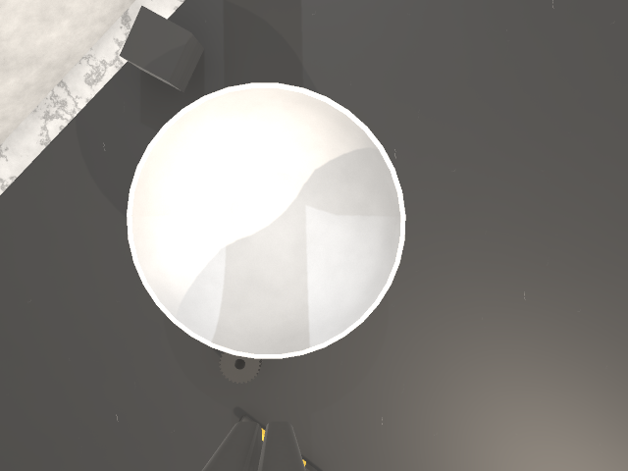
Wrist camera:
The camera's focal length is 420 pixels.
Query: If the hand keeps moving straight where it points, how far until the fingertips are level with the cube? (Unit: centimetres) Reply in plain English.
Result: Estimated 19.7 centimeters.
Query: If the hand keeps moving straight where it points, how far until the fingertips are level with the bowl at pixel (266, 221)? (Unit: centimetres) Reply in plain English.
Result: Estimated 22.8 centimeters.
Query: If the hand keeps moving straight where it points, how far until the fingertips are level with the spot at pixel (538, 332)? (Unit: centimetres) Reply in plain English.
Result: Estimated 23.3 centimeters.
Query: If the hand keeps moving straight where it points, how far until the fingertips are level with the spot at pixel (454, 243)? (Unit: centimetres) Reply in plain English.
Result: Estimated 23.2 centimeters.
